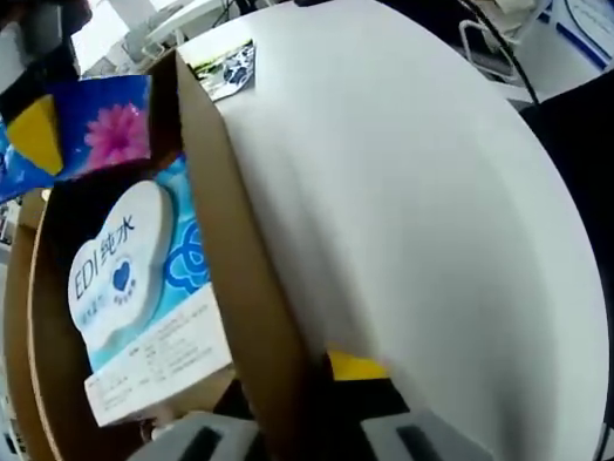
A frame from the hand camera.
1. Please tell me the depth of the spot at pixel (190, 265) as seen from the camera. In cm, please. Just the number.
9.7
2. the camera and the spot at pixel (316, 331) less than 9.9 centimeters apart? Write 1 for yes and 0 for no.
0
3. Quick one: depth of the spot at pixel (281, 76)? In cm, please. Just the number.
23.3
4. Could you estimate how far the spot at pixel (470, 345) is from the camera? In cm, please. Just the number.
10.3
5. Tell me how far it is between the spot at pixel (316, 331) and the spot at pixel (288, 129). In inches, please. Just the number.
6.1
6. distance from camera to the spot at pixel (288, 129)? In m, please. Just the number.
0.193
